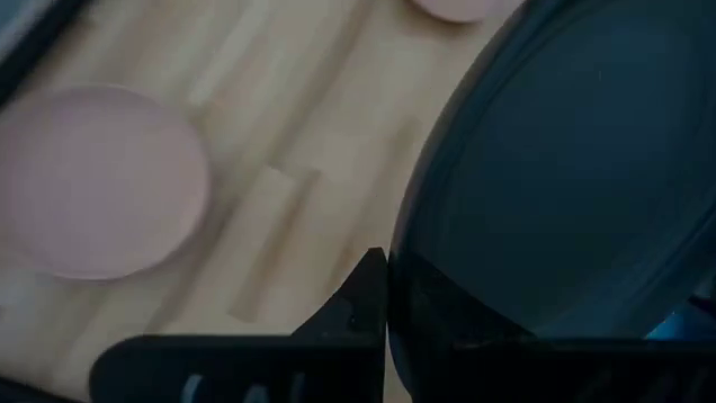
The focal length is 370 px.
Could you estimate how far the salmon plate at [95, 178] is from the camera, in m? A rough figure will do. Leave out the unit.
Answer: 0.39
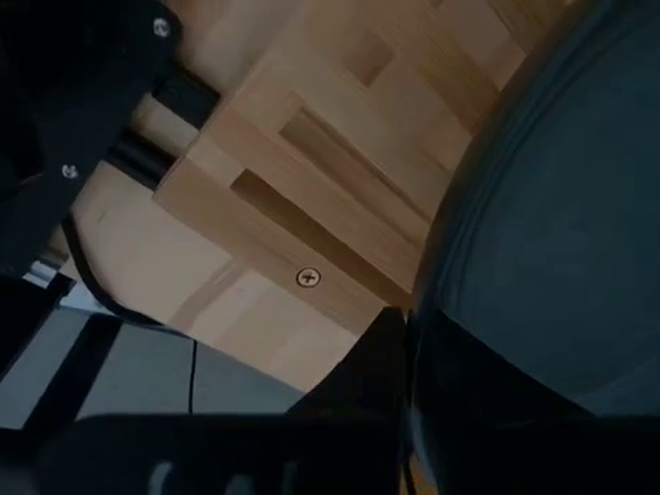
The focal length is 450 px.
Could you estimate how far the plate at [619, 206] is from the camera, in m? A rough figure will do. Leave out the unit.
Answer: 0.12
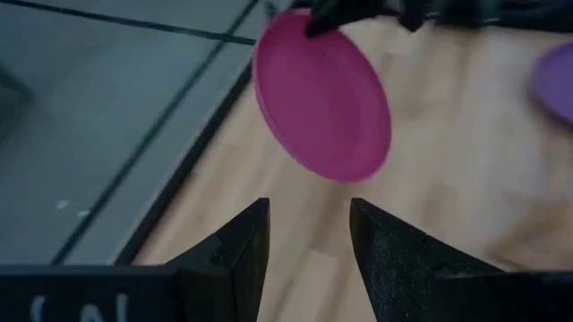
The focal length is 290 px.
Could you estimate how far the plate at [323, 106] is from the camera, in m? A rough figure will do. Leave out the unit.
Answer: 0.34
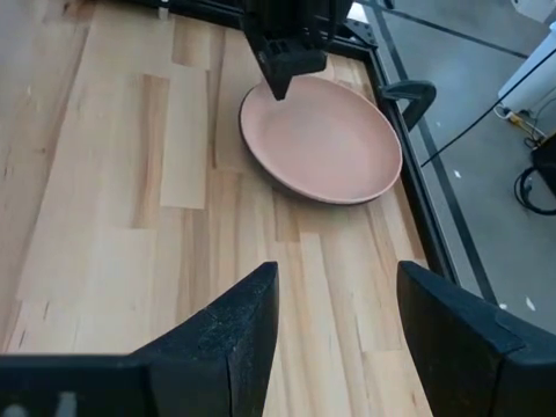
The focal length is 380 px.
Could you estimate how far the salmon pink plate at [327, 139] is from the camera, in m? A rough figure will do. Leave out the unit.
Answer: 0.48
